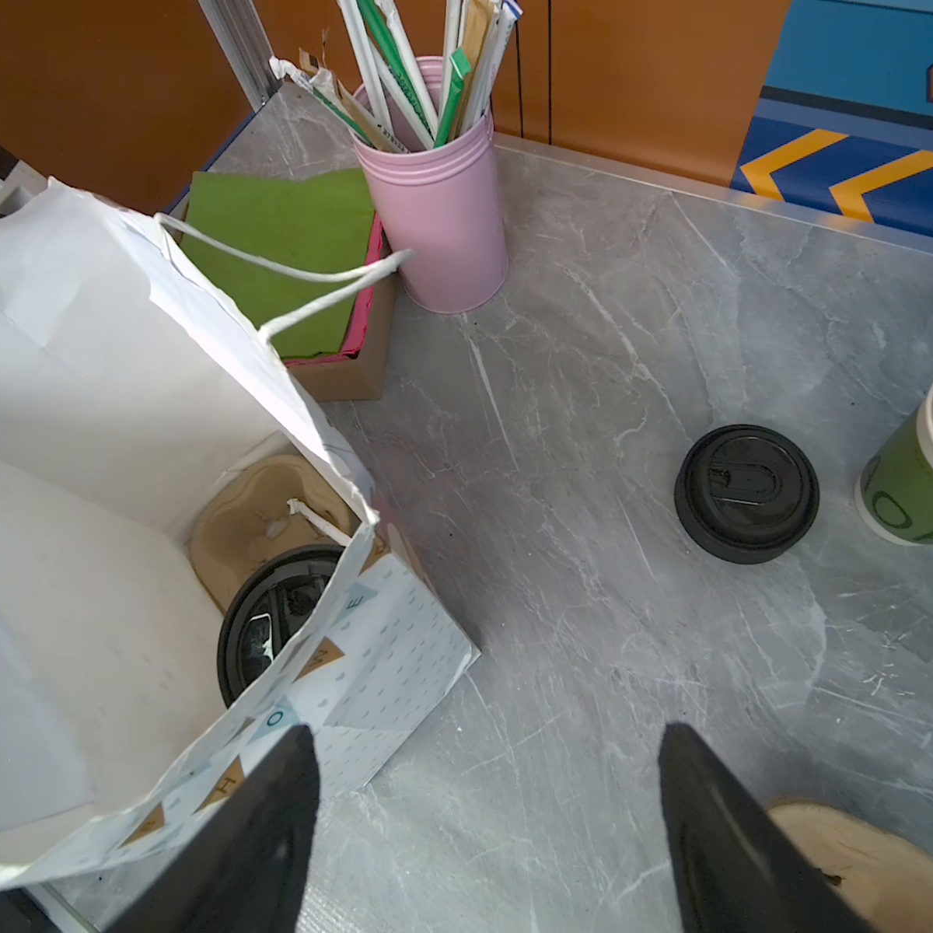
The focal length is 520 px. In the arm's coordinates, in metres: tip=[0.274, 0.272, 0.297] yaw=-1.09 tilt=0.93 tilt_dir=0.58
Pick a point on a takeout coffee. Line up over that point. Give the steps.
Takeout coffee: at (276, 615)
Where the gripper would land: (540, 731)
Error right in the image ≈ -0.110 m
Error up in the image ≈ 0.046 m
Image right, in the arm's axes = (cos(yaw), sin(yaw)) = (cos(-1.09), sin(-1.09)) = (0.462, -0.887)
Image up, in the arm's axes = (-sin(yaw), cos(yaw)) = (0.887, 0.462)
Move = error right * image right + error up * image up = -0.110 * (0.462, -0.887) + 0.046 * (0.887, 0.462) = (-0.010, 0.119) m
New position = tip + move = (0.274, 0.272) + (-0.010, 0.119) = (0.264, 0.391) m
Distance to move = sqrt((-0.010)^2 + 0.119^2) = 0.119 m
Lined up before the move (within 0.02 m)? 0.119 >= 0.02, so no
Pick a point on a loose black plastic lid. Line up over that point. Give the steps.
Loose black plastic lid: at (746, 492)
Where the gripper would land: (540, 731)
Error right in the image ≈ 0.147 m
Error up in the image ≈ 0.134 m
Image right, in the arm's axes = (cos(yaw), sin(yaw)) = (cos(-1.09), sin(-1.09)) = (0.462, -0.887)
Image up, in the arm's axes = (-sin(yaw), cos(yaw)) = (0.887, 0.462)
Move = error right * image right + error up * image up = 0.147 * (0.462, -0.887) + 0.134 * (0.887, 0.462) = (0.187, -0.068) m
New position = tip + move = (0.274, 0.272) + (0.187, -0.068) = (0.461, 0.204) m
Distance to move = sqrt(0.187^2 + (-0.068)^2) = 0.199 m
Lined up before the move (within 0.02 m)? 0.199 >= 0.02, so no
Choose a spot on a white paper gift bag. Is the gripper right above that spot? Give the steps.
White paper gift bag: at (0, 405)
Where the gripper would land: (540, 731)
Error right in the image ≈ -0.240 m
Error up in the image ≈ 0.132 m
Image right, in the arm's axes = (cos(yaw), sin(yaw)) = (cos(-1.09), sin(-1.09)) = (0.462, -0.887)
Image up, in the arm's axes = (-sin(yaw), cos(yaw)) = (0.887, 0.462)
Move = error right * image right + error up * image up = -0.240 * (0.462, -0.887) + 0.132 * (0.887, 0.462) = (0.006, 0.274) m
New position = tip + move = (0.274, 0.272) + (0.006, 0.274) = (0.280, 0.546) m
Distance to move = sqrt(0.006^2 + 0.274^2) = 0.274 m
Lined up (within 0.02 m)? 0.274 >= 0.02, so no
